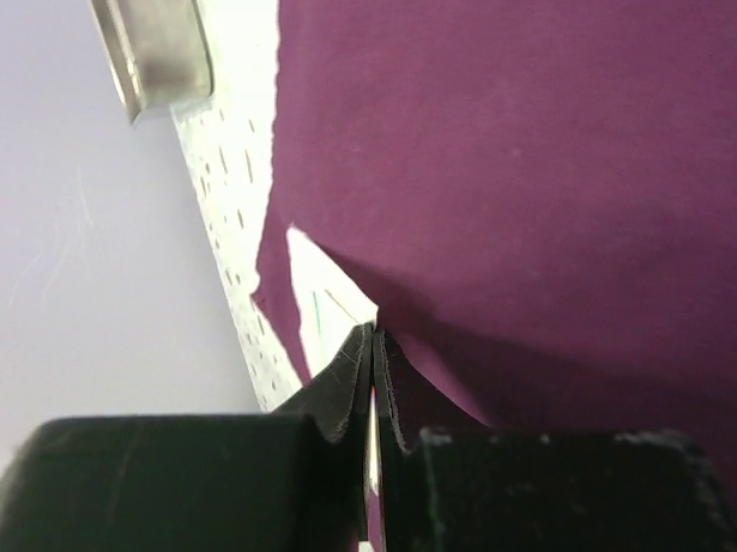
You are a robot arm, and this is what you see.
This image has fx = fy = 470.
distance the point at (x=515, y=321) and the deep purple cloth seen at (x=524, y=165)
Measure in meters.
0.033 meters
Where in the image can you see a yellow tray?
not in this picture
